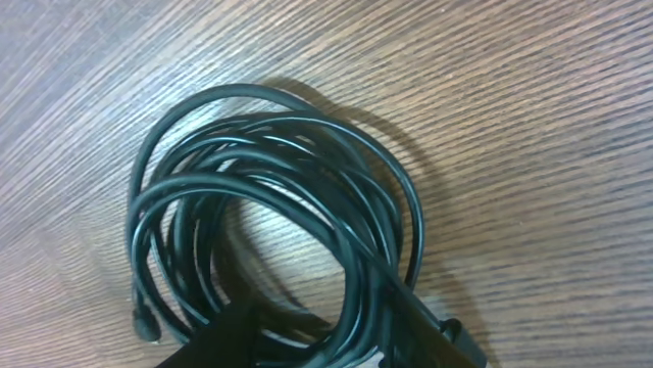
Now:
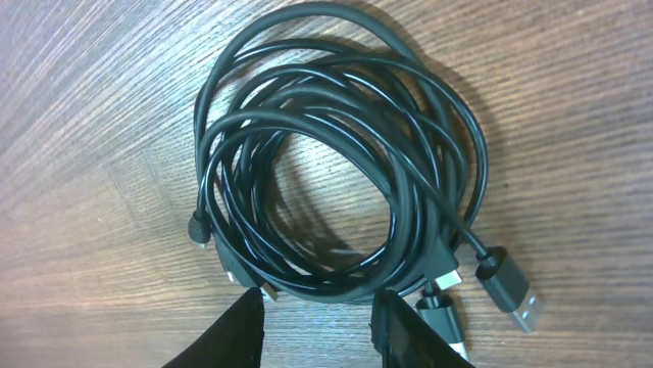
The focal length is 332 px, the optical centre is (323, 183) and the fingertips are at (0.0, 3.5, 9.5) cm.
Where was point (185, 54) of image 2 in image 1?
[109, 121]
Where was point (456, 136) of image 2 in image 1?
[386, 186]
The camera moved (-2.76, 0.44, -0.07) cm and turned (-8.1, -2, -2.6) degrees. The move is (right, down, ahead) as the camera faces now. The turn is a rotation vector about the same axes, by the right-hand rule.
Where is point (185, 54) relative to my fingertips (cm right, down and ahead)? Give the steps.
Match in image 1: (109, 121)
Lens distortion: small
Without the rotation = (109, 121) rotated by (8.1, 2, 2.6) degrees = (121, 63)
Disparity in x = 121 - 185 = -64 px
Pixels from centre = 121 - 323 = -202 px
Depth = (focal length * move right - pixels from centre * move ahead) / disparity = (332 * (-2.76) - (-202) * (-0.07)) / (-64) = (-916.32 - 14.14) / (-64) = -930.46 / (-64) = 14.5 cm
Right of the camera = (x - centre x) * depth / focal length = (185 - 323) * 14.5 / 332 = -6.0 cm
Down from the camera = (y - centre y) * depth / focal length = (54 - 183) * 14.5 / 332 = -5.6 cm
Offset = (right, down, depth) - fingertips = (-6.0, -5.6, 14.5) - (0.0, 3.5, 9.5) = (-6.0, -9.1, 5.0) cm
Between the fingers? no
